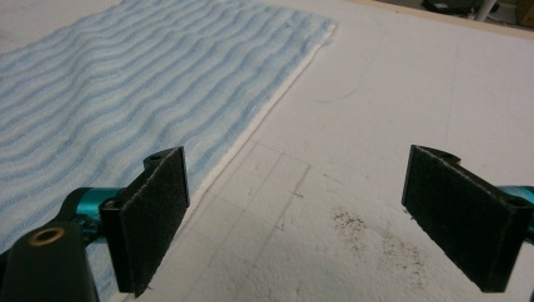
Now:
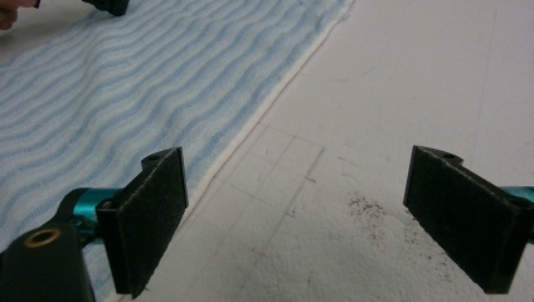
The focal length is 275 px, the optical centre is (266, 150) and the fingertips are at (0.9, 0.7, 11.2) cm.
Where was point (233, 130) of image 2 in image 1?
[225, 146]
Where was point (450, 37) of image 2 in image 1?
[420, 66]
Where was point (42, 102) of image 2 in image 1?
[25, 110]
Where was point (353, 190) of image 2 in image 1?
[337, 205]
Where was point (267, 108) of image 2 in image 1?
[257, 126]
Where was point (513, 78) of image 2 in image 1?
[473, 107]
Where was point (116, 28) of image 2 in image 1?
[104, 38]
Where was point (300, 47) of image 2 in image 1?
[287, 68]
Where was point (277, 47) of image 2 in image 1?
[266, 67]
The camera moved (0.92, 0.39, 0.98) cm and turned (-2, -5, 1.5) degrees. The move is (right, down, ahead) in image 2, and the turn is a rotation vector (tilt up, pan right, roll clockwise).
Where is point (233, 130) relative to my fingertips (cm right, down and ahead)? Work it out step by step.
Same point in image 1: (225, 146)
Lens distortion: small
Corrected for the turn = (225, 146) rotated by (2, 5, -1.5) degrees = (249, 137)
Shift in x = 249 - 233 = 16 px
Pixels from centre = 249 - 266 = -17 px
Depth = (focal length * move right - pixels from centre * move ahead) / shift = (275 * 0.92 - (-17) * 0.98) / 16 = (253 - (-16.66)) / 16 = 269.66 / 16 = 16.9 cm
Right of the camera = (x - centre x) * depth / focal length = (233 - 266) * 16.9 / 275 = -2.0 cm
Down from the camera = (y - centre y) * depth / focal length = (130 - 150) * 16.9 / 275 = -1.2 cm
From the fingertips = (right, down, depth) - fingertips = (-2.0, -1.2, 16.9) - (0.9, 0.7, 11.2) = (-2.9, -1.9, 5.7) cm
If I closed now, would that point be between the fingertips? no
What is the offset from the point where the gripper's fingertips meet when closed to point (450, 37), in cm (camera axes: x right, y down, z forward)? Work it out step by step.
Same point in image 1: (420, 66)
Lens distortion: small
Corrected for the turn = (420, 66) rotated by (2, 5, -1.5) degrees = (453, 46)
Shift in y = 46 - 37 = 9 px, too small to triangulate
Estimated depth ≈ 22.2 cm
Right of the camera ≈ 15.0 cm
Down from the camera ≈ -9.3 cm
From the fingertips = (right, down, depth) - fingertips = (15.0, -9.3, 22.2) - (0.9, 0.7, 11.2) = (14.1, -10.0, 11.0) cm
If I closed now, would that point be between the fingertips? no
